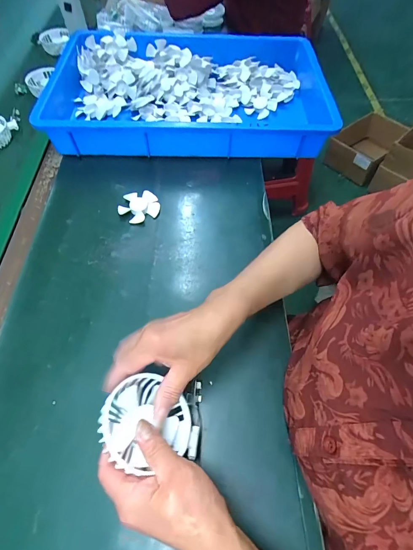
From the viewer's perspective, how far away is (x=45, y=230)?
1.642 ft

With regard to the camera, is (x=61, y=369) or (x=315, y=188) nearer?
(x=61, y=369)

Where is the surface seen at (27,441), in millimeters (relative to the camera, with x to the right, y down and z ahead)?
(-209, 194, 346)

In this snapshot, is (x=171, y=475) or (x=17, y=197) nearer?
(x=171, y=475)

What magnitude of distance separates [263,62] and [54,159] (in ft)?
1.800

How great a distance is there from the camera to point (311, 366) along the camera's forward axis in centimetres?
29.8

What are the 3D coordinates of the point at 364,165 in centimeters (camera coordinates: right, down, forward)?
(78.8, -54.6, 148.0)

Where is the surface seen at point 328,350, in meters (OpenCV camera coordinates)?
(0.114, 0.071, 0.278)

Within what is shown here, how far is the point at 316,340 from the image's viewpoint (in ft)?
0.980

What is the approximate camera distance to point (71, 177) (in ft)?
1.856

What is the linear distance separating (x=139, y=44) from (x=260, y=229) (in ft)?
1.843

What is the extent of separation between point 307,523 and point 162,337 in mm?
252

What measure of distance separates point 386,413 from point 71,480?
33.6 cm

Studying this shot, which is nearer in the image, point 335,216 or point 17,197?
point 335,216

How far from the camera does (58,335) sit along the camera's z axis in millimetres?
405

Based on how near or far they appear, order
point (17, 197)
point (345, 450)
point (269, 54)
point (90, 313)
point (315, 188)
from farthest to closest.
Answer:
1. point (315, 188)
2. point (269, 54)
3. point (17, 197)
4. point (90, 313)
5. point (345, 450)

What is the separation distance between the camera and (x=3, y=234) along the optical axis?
0.499 metres

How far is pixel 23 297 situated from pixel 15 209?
19.1cm

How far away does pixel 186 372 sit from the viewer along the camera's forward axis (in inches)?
11.70

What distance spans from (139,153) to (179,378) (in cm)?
46.5

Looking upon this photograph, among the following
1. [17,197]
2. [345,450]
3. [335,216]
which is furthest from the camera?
[17,197]

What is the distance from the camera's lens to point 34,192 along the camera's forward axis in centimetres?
54.4

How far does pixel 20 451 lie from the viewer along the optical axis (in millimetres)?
339
